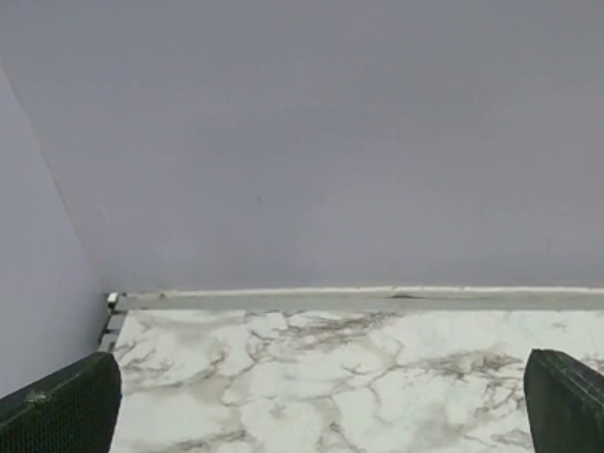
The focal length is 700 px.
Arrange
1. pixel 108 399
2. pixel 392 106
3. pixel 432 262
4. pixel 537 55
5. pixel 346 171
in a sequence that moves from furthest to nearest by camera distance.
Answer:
1. pixel 432 262
2. pixel 346 171
3. pixel 392 106
4. pixel 537 55
5. pixel 108 399

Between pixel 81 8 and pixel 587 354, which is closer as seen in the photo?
pixel 81 8

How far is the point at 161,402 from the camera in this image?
0.70m

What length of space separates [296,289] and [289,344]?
8.3 centimetres

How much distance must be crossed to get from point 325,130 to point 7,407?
22.88 inches

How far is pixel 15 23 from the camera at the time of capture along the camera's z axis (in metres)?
0.64

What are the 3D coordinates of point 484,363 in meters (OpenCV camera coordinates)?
(0.187, 0.140, 0.692)

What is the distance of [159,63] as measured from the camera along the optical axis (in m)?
0.65

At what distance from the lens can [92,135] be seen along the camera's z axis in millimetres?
710

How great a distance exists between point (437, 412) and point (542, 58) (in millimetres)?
337

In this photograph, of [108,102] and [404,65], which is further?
[108,102]

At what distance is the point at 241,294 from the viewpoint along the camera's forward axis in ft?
2.67

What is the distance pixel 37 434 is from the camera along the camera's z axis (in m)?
0.11

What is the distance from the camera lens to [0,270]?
25.57 inches

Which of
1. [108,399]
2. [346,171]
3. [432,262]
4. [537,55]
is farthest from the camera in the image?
[432,262]

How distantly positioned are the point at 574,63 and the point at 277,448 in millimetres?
438

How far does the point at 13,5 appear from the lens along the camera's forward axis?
629mm

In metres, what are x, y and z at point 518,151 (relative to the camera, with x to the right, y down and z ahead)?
(0.208, -0.071, 0.661)

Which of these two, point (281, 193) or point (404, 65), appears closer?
point (404, 65)

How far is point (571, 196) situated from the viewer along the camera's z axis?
2.253 feet

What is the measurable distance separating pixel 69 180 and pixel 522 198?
1.537 feet

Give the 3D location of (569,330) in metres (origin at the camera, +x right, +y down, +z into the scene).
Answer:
(0.285, 0.110, 0.714)

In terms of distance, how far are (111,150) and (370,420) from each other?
370mm
